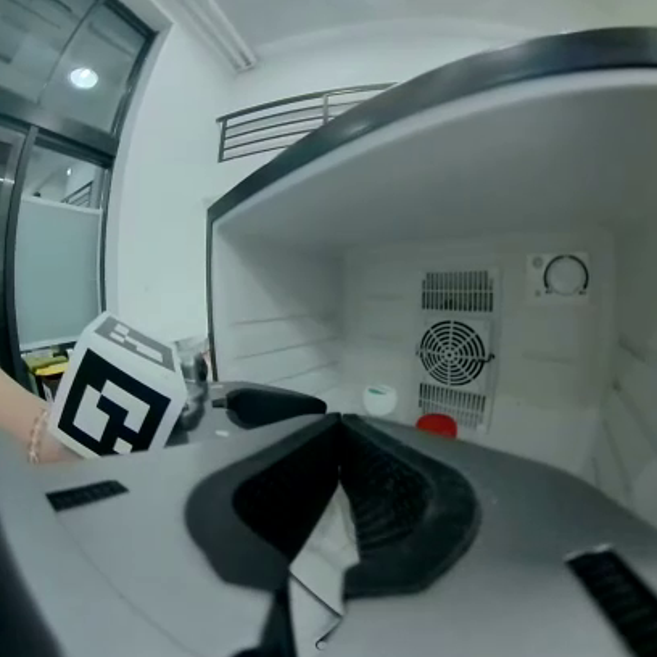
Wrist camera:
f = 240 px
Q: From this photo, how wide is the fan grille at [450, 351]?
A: The fan grille at [450, 351] has a width of 8.4 centimetres.
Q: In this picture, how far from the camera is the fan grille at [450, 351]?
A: Seen from the camera, the fan grille at [450, 351] lies at a depth of 27.4 centimetres.
